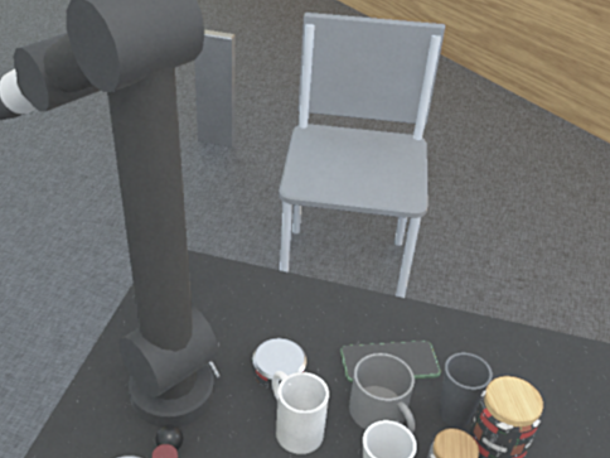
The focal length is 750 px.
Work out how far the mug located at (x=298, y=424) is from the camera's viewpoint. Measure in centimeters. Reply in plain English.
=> The mug located at (x=298, y=424) is at a depth of 105.6 cm.
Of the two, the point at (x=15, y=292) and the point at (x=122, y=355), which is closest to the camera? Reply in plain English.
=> From the camera's viewpoint, the closer of the point at (x=15, y=292) and the point at (x=122, y=355) is the point at (x=122, y=355).
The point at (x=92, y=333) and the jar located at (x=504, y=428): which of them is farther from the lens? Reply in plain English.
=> Out of the point at (x=92, y=333) and the jar located at (x=504, y=428), the one further from the camera is the point at (x=92, y=333).
